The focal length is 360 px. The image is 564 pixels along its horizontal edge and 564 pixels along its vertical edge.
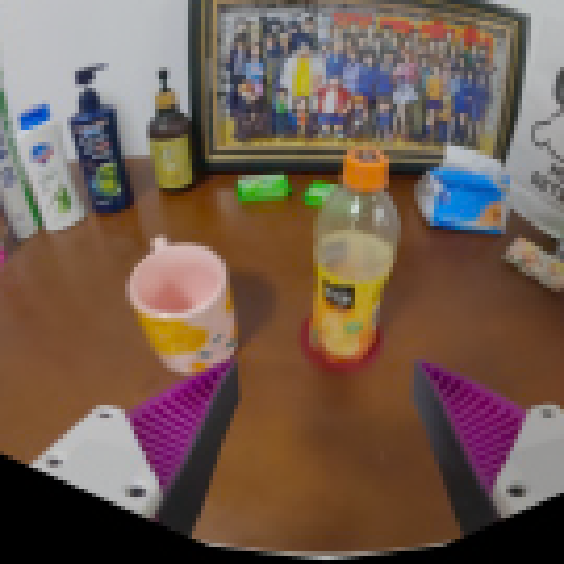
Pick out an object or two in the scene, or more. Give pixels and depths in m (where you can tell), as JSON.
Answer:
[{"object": "brown wooden table", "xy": [319, 432], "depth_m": 0.316}, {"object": "blue pack", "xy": [474, 185], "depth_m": 0.481}, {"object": "clear bottle", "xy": [357, 265]}, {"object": "dark bottle", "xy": [102, 148], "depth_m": 0.484}, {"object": "small amber bottle", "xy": [173, 139], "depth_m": 0.530}]

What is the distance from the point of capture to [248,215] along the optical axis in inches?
22.17

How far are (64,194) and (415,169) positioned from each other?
0.63 meters

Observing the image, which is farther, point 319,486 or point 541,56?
point 541,56

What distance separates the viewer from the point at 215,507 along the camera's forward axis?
0.871 ft

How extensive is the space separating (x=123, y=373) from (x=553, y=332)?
0.51 m

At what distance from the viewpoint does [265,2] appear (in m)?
0.47

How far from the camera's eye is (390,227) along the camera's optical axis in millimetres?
242

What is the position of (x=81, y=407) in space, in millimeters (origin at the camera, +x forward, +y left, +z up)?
(326, 215, -139)

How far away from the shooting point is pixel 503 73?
1.706ft

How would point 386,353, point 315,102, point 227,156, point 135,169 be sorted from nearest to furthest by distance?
point 386,353 → point 315,102 → point 227,156 → point 135,169

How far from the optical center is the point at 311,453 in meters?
0.30

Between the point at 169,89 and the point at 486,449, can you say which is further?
the point at 169,89

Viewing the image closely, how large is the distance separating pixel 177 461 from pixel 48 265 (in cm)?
51.6

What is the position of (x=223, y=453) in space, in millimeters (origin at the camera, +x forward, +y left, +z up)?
(304, 57, -157)

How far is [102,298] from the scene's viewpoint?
17.15 inches

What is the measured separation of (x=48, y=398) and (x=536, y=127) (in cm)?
78.9

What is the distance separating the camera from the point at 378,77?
1.777 ft
